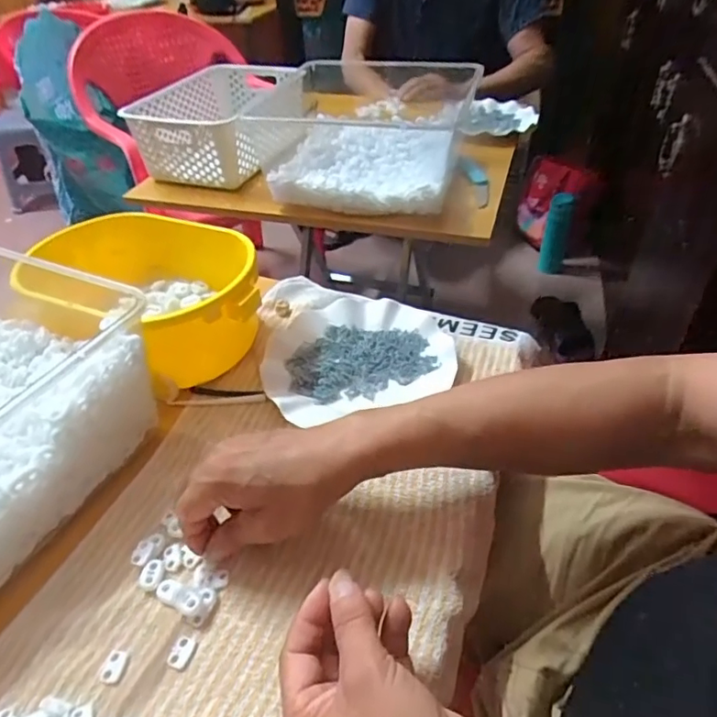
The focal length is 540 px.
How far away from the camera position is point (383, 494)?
0.43 metres

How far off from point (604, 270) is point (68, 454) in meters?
1.55

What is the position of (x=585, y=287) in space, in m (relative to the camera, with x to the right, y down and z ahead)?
(0.675, -0.211, 1.599)

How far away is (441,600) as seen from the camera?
36.2cm

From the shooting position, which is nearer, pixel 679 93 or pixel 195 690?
pixel 195 690

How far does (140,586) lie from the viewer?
377 mm

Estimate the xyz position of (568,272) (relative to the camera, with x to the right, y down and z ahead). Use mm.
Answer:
(622, -254, 1595)

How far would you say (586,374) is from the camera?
38.1 centimetres

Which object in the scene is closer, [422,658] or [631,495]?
[422,658]

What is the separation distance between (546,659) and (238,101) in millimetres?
1068

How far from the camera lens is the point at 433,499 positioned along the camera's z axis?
426 millimetres

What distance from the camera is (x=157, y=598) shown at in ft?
1.23

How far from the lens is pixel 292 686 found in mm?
285

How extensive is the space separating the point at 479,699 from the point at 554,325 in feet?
3.78

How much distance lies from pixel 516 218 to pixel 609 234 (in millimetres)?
266

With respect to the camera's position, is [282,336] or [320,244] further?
[320,244]

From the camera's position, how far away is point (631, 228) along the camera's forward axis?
1.51 m

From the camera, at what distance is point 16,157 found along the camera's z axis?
2.00 metres

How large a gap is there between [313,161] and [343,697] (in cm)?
76.8

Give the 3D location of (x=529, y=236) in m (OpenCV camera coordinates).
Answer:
(0.532, -0.381, 1.670)

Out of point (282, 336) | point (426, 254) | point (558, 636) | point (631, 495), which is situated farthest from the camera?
point (426, 254)

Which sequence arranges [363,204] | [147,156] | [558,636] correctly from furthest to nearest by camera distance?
[147,156], [363,204], [558,636]

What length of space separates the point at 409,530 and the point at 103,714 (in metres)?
0.23
